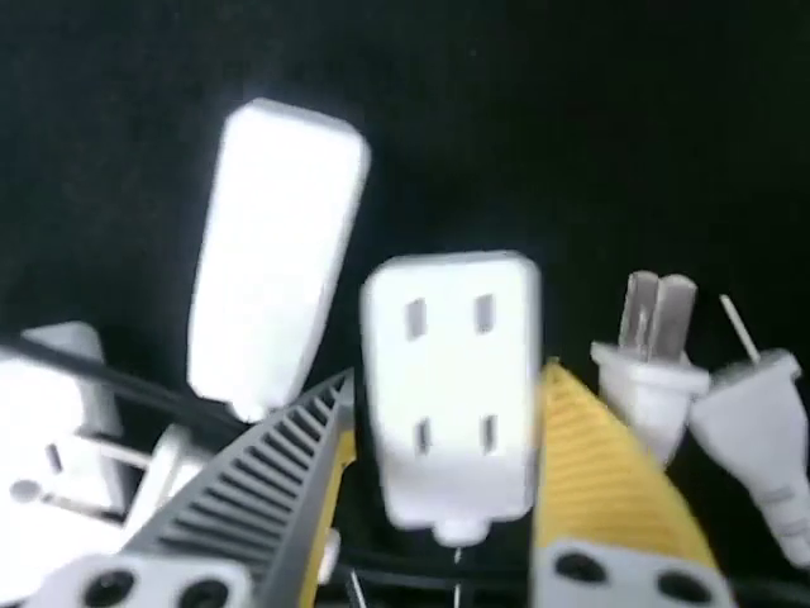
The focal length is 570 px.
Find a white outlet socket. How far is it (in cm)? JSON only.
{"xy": [449, 381], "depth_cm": 10.2}
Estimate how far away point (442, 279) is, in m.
0.098
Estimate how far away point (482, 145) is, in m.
0.111
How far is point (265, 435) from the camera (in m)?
0.100
